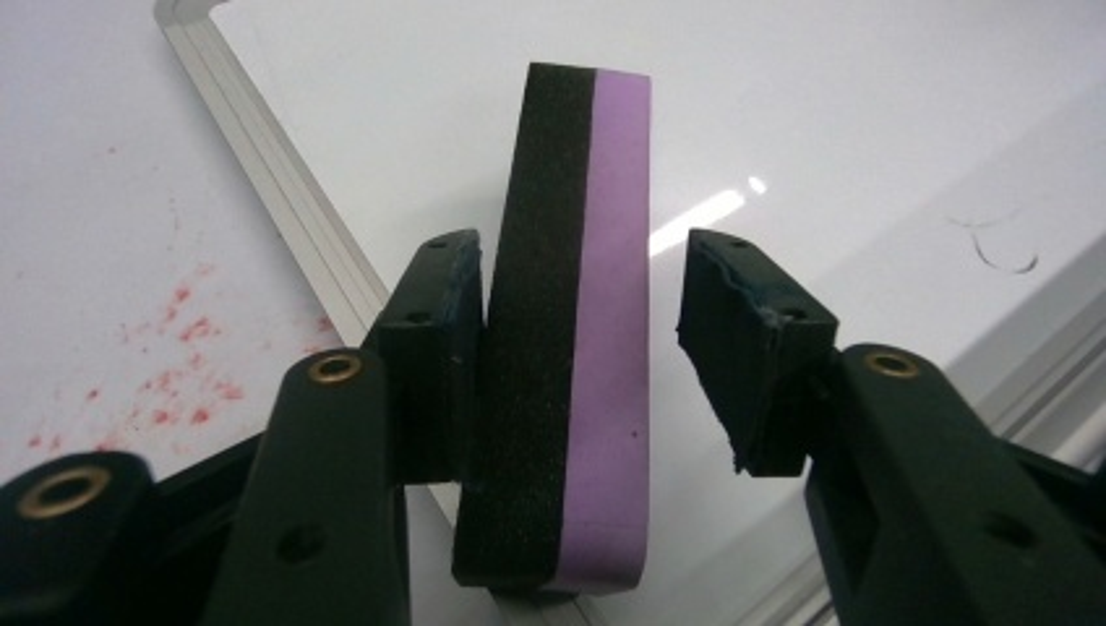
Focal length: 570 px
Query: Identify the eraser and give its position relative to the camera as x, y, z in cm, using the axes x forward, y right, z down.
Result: (10.7, 0.4, 0.2)
